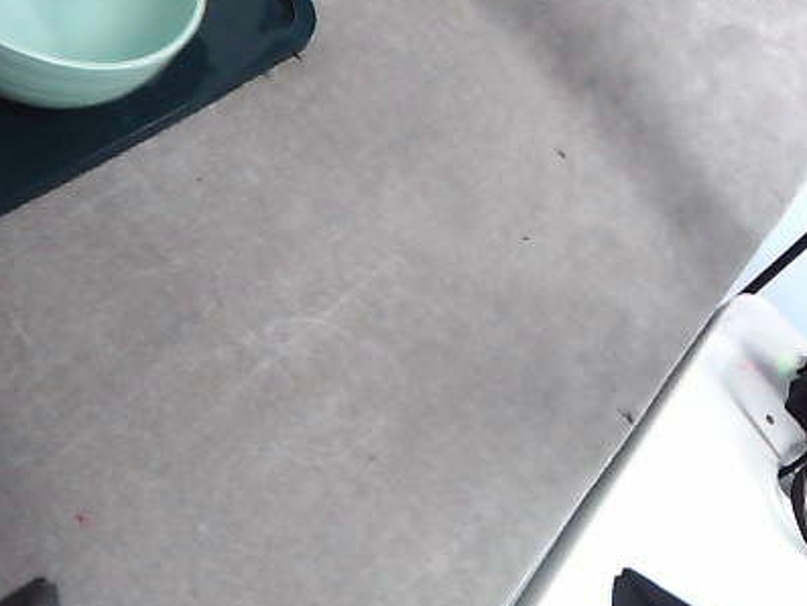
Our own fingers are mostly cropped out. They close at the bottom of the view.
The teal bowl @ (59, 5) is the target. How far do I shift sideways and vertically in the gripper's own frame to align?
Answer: 12.5 cm to the left / 8.2 cm up
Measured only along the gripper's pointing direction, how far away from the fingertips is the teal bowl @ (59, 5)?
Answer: 33.8 cm
